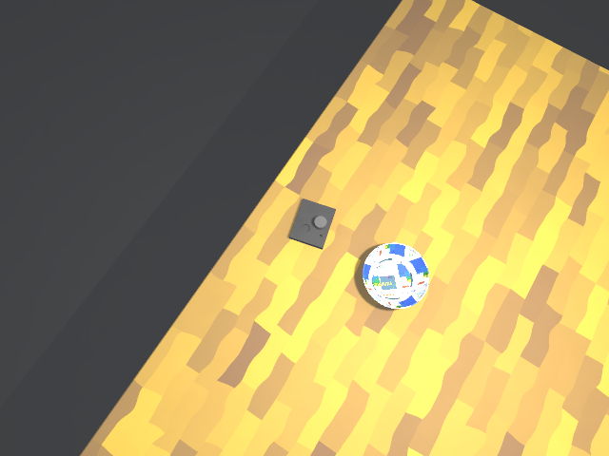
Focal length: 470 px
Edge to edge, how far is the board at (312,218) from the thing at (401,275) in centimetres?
Roughly 7.7 centimetres
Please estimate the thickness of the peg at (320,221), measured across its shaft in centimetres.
Roughly 2.1 centimetres
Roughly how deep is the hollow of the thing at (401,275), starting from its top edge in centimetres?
Roughly 3.3 centimetres
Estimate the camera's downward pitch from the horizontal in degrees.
Roughly 72°
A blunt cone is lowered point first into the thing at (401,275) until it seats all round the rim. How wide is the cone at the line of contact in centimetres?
Roughly 10.5 centimetres
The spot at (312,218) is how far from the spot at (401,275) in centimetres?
Roughly 17.9 centimetres
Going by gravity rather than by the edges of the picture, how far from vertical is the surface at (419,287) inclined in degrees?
Roughly 31°
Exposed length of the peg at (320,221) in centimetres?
Roughly 1.2 centimetres
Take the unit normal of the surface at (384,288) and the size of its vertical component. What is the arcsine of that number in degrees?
Roughly 90°
